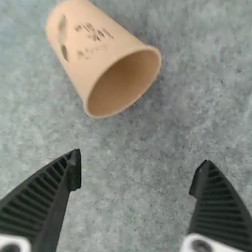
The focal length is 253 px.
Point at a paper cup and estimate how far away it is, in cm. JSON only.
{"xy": [104, 54], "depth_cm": 18.0}
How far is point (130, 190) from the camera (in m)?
0.234
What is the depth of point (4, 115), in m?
0.298
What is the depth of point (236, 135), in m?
0.207
